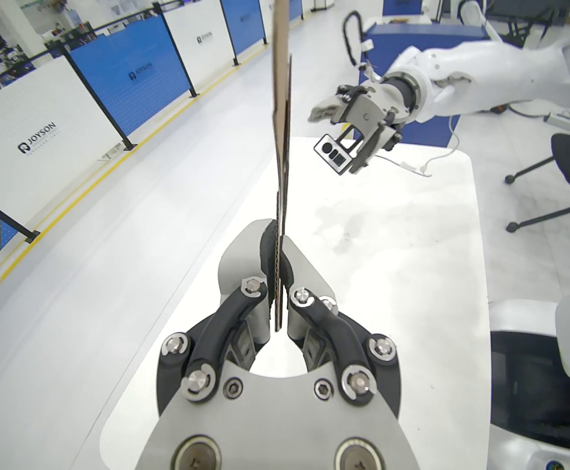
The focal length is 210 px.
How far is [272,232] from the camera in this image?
0.123 metres

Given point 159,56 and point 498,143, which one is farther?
point 159,56

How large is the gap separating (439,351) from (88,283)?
1.909 metres

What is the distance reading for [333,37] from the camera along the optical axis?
3.818 metres

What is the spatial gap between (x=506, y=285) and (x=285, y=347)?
127.6cm

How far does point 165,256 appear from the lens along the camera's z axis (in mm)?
1453

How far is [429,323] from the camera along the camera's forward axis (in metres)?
0.372

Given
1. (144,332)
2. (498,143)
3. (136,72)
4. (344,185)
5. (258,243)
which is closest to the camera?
(258,243)

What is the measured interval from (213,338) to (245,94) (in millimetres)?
3574

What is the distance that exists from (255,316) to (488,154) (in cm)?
226.4

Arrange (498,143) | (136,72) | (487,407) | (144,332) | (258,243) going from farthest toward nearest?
(136,72)
(498,143)
(144,332)
(487,407)
(258,243)

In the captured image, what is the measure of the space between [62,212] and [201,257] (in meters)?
1.691

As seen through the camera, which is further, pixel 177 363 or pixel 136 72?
pixel 136 72

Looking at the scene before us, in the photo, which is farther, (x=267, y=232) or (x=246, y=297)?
(x=267, y=232)

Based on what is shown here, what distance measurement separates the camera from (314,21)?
476.8cm

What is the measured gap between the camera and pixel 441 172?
575mm

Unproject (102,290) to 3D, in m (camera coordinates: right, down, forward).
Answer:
(-1.162, 0.326, 1.360)

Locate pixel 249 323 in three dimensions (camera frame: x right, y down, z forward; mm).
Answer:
(-11, 34, 86)

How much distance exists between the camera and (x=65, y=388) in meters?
1.028

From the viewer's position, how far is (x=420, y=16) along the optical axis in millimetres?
1714

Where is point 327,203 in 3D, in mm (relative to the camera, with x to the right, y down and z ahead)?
(136, -103, 578)

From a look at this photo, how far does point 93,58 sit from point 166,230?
6.802ft

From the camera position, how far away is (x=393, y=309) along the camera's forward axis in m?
0.397
